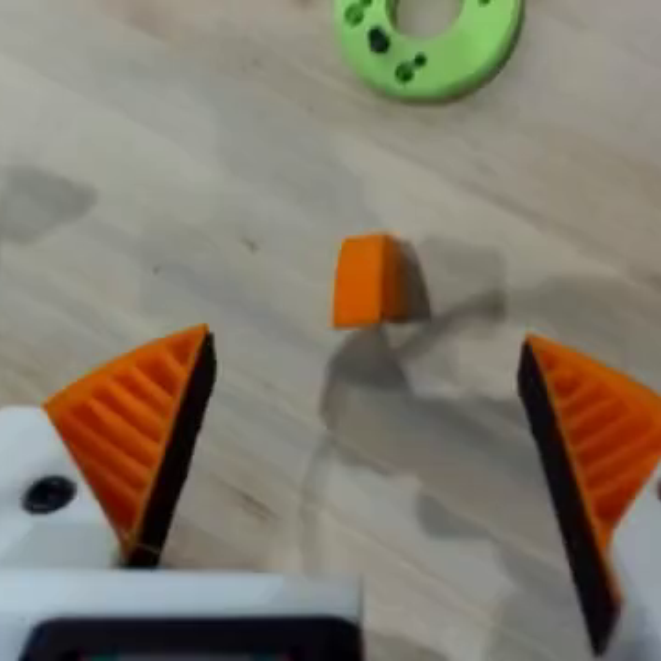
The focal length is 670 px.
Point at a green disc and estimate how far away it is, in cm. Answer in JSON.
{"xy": [421, 70], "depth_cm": 32.0}
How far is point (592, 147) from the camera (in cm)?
32.3
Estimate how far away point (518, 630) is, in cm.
34.5
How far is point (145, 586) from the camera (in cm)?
9.9
